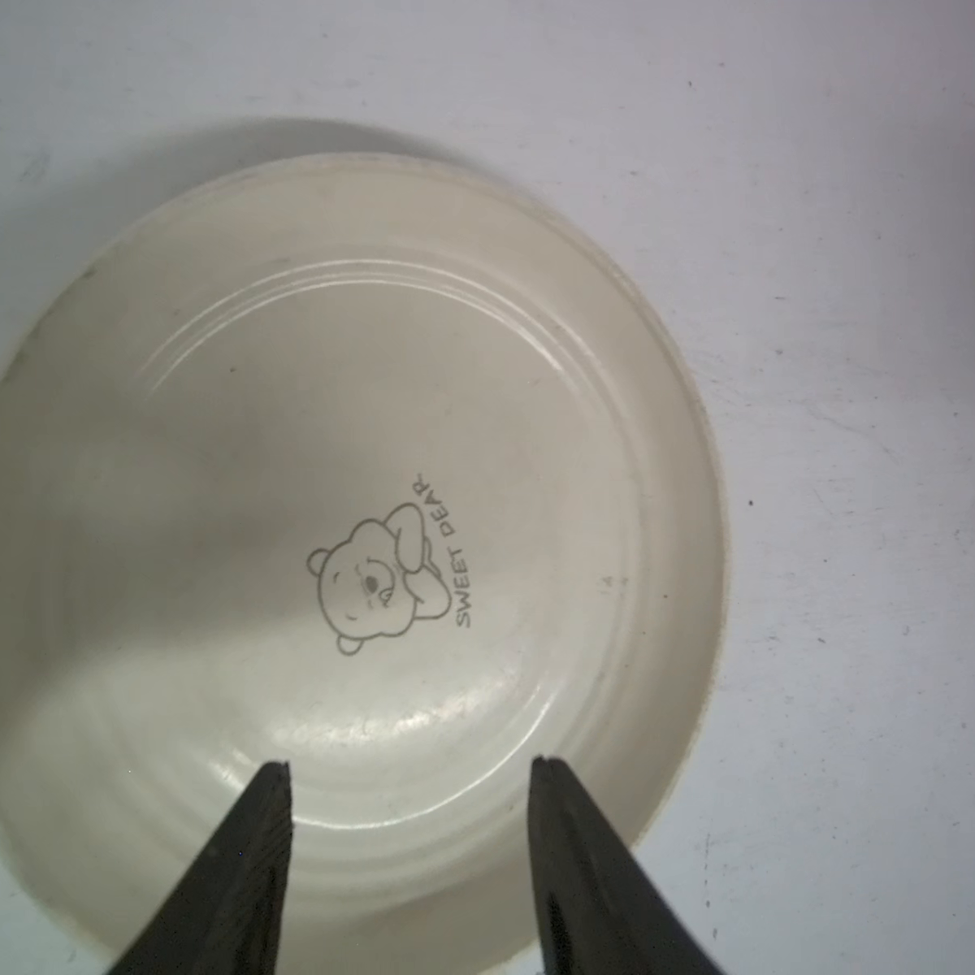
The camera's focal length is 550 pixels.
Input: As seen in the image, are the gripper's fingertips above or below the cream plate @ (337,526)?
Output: below
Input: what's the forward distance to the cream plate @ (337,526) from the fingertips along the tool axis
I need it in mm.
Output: about 72 millimetres
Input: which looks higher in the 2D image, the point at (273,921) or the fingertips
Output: the fingertips
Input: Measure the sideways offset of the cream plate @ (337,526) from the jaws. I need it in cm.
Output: 2.3 centimetres left
